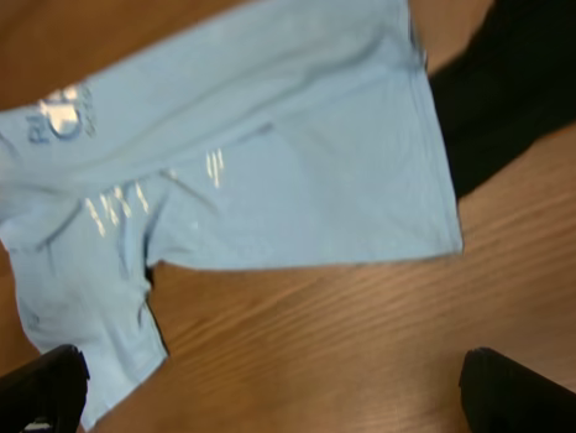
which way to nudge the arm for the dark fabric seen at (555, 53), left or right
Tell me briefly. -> To reach the dark fabric seen at (555, 53), the hand has to go right.
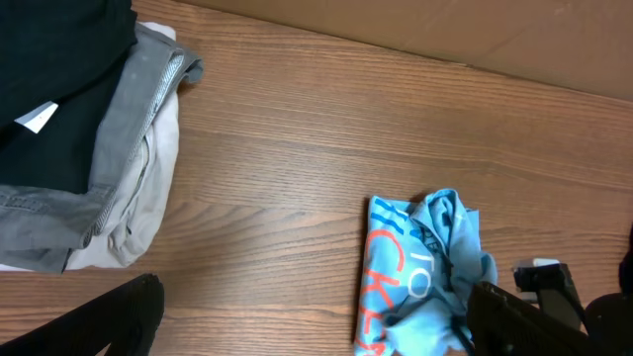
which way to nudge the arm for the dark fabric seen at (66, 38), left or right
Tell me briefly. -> To reach the dark fabric seen at (66, 38), the hand has to go left.
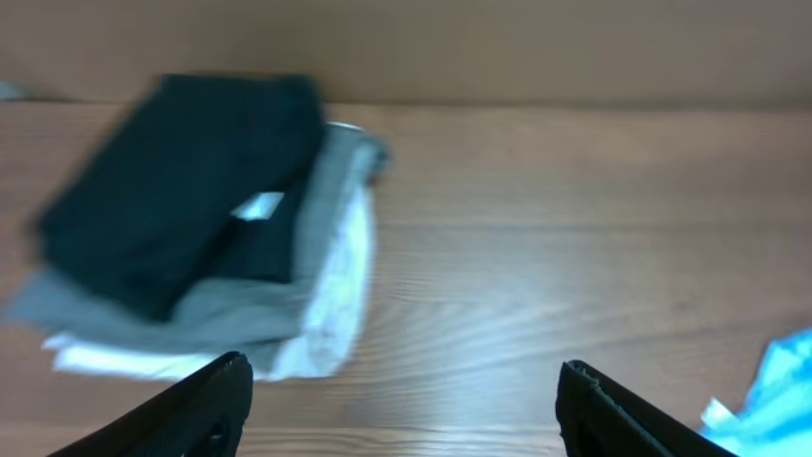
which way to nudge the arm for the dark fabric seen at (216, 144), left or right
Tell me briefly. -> To reach the dark fabric seen at (216, 144), the hand has to go left.
